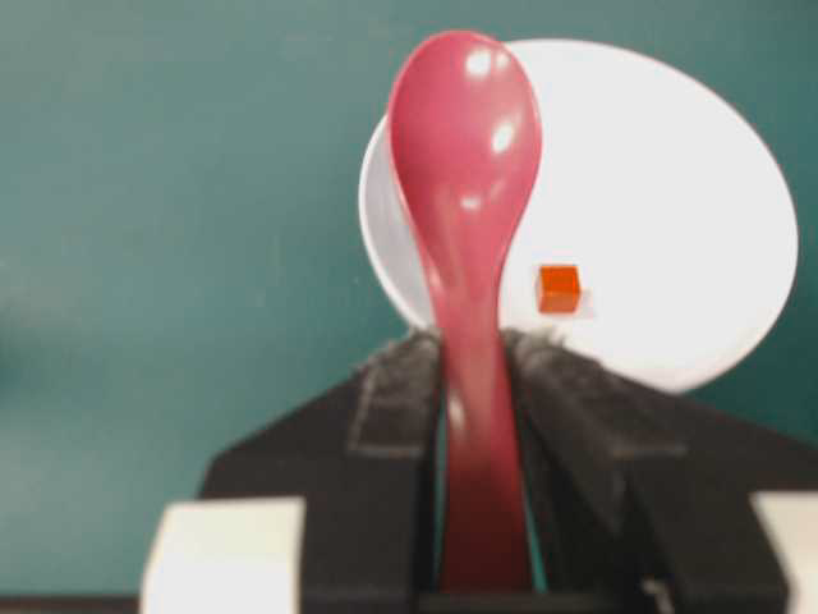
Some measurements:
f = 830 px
what depth is the block at (557, 289) at
Use cm. Roughly is fine. Don't use digits.
=> thirty-two centimetres
is the block at (557, 289) thinner than 4 centimetres across
=> yes
How far are the block at (557, 289) and the bowl at (666, 191) from each other, in cm? Roughly is fine. Don't use digits.
=> seven centimetres
